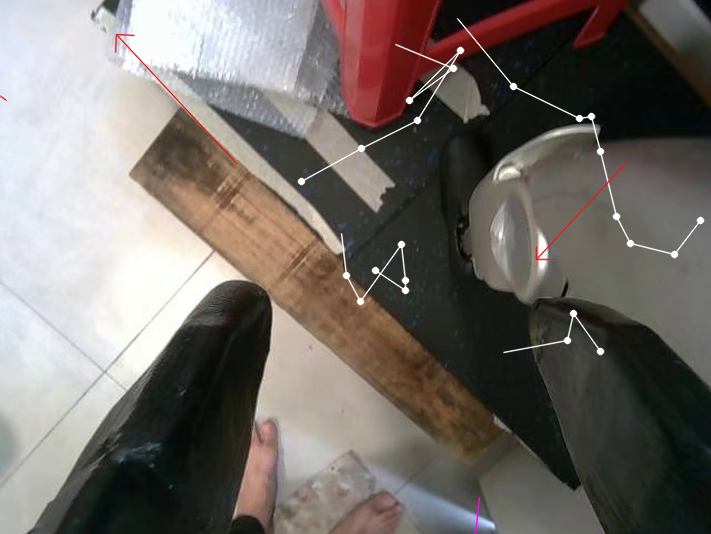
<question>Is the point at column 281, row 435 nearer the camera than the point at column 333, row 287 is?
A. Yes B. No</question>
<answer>B</answer>
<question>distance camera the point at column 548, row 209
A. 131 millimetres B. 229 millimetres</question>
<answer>B</answer>
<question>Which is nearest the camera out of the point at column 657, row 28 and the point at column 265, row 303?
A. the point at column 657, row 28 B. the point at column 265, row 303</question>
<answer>B</answer>
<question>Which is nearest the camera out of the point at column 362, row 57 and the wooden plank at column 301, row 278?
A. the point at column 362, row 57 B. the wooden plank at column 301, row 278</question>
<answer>A</answer>
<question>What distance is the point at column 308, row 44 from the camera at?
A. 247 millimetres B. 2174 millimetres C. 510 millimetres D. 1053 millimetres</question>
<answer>C</answer>
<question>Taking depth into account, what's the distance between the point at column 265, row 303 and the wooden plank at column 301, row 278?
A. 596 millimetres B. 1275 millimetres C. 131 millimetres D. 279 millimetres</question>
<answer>A</answer>
